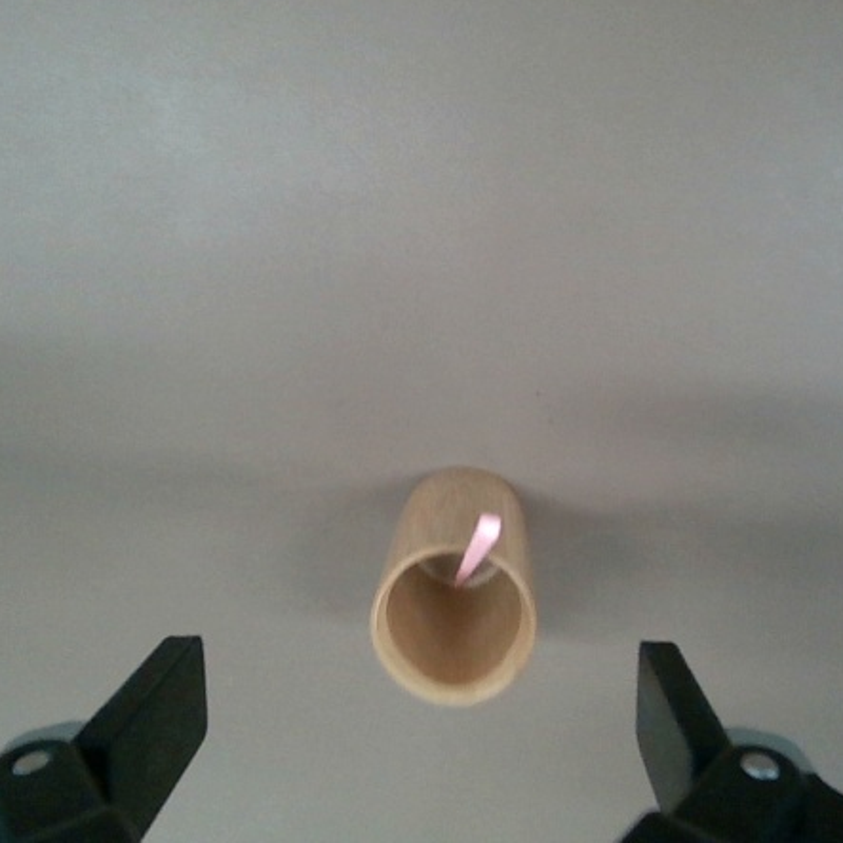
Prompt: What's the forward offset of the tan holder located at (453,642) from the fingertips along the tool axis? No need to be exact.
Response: 23cm

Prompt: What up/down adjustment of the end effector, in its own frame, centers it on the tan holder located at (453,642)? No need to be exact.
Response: 11cm down

